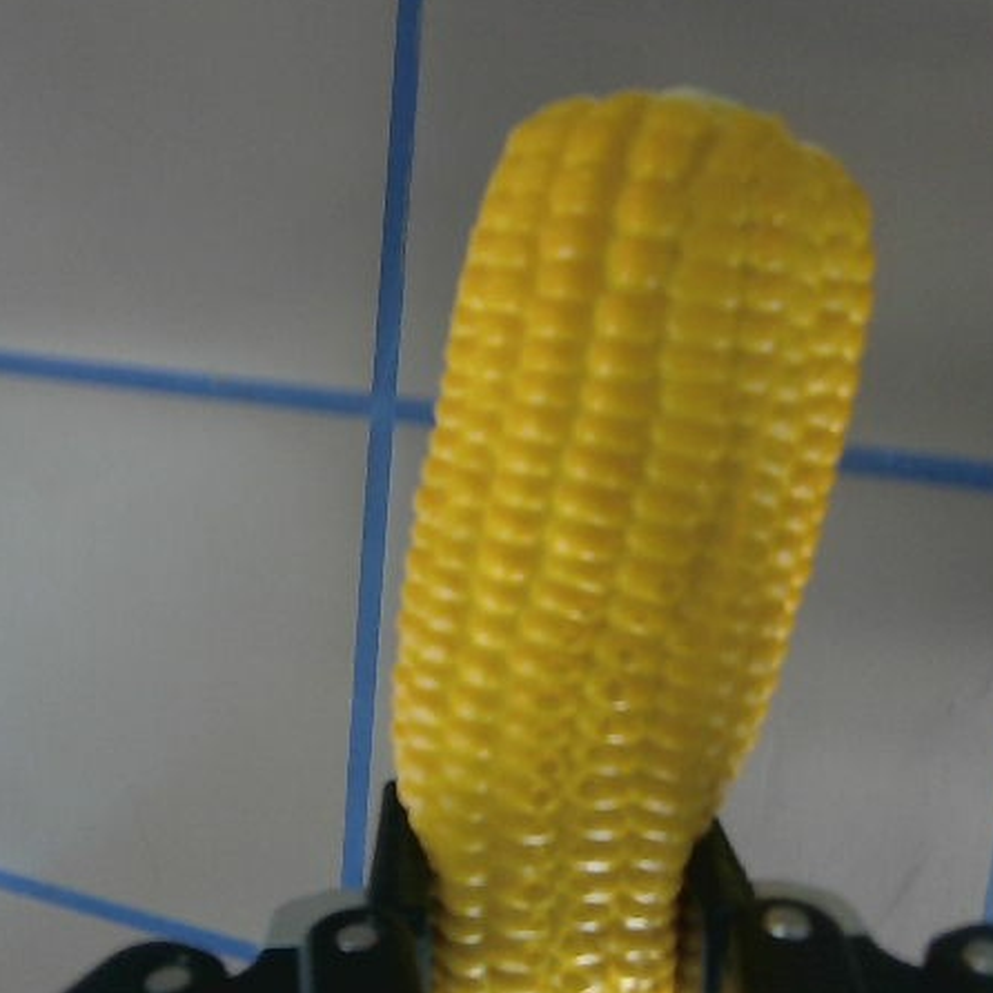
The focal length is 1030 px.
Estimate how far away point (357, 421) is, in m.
0.395
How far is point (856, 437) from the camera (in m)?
0.345
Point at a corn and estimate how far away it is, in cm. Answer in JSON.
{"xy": [666, 299], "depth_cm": 11.7}
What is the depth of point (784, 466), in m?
0.121
